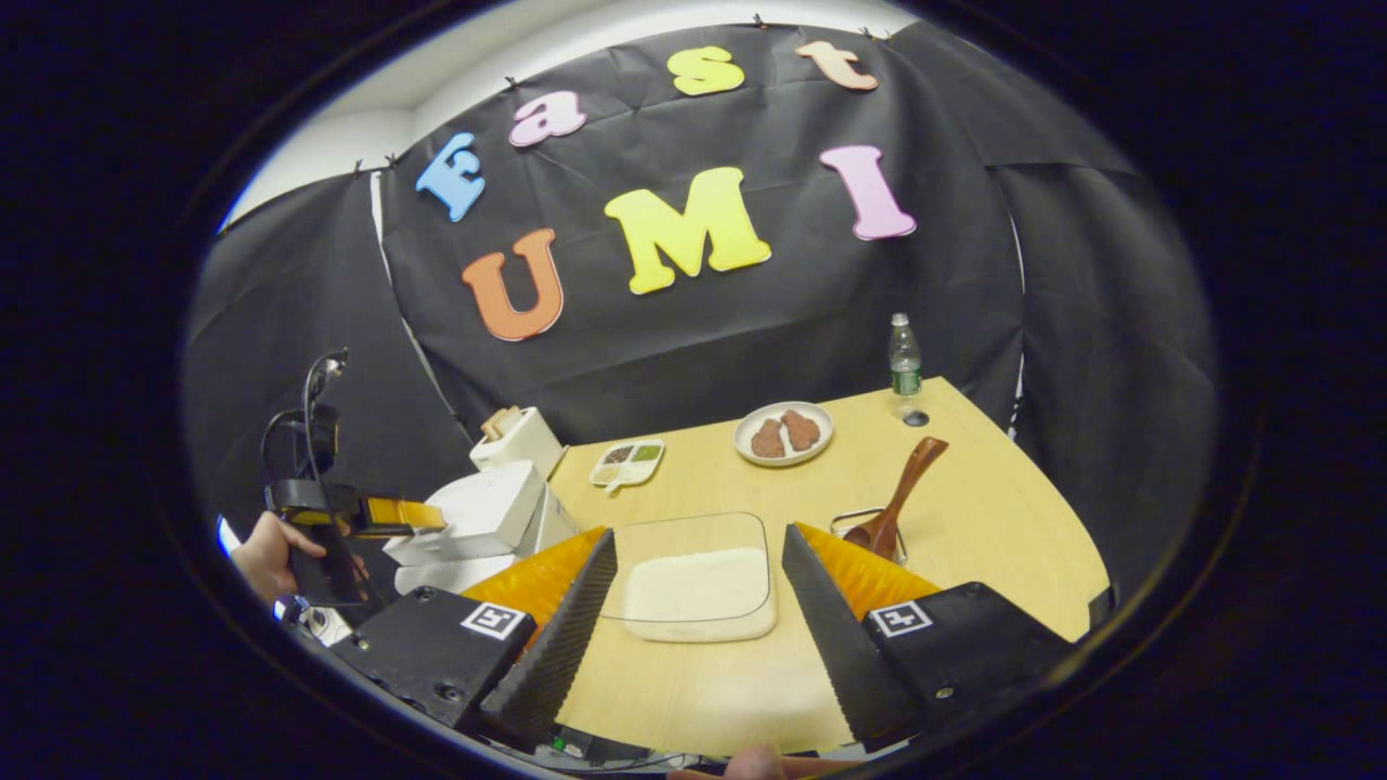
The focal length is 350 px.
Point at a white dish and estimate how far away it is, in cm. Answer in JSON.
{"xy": [753, 420], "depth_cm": 76.8}
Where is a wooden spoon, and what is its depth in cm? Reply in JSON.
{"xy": [873, 534], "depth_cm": 30.5}
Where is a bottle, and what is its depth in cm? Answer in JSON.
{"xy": [903, 355], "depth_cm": 55.6}
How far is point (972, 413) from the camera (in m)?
0.54
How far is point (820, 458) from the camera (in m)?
0.60
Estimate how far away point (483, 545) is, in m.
0.32
